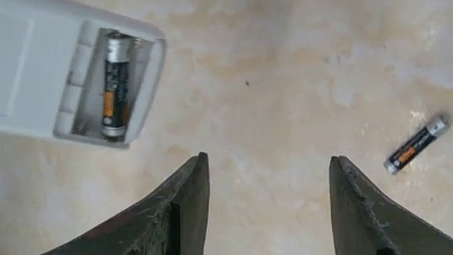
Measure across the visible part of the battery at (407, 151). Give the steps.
Physical size: about 4.4 cm
Edge pixels: (386, 170), (446, 119)
Apparent size = sqrt((446 - 386)^2 + (170 - 119)^2) = 79 px
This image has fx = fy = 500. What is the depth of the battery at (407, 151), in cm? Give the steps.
Depth = focal length * physical size / apparent size = 500 * 4.4 / 79 = 27.8 cm
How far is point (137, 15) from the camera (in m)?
0.343
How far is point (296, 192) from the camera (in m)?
0.317
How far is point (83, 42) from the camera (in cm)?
18.2
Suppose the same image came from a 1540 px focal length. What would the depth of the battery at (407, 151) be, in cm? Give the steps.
Depth = focal length * physical size / apparent size = 1540 * 4.4 / 79 = 85.8 cm
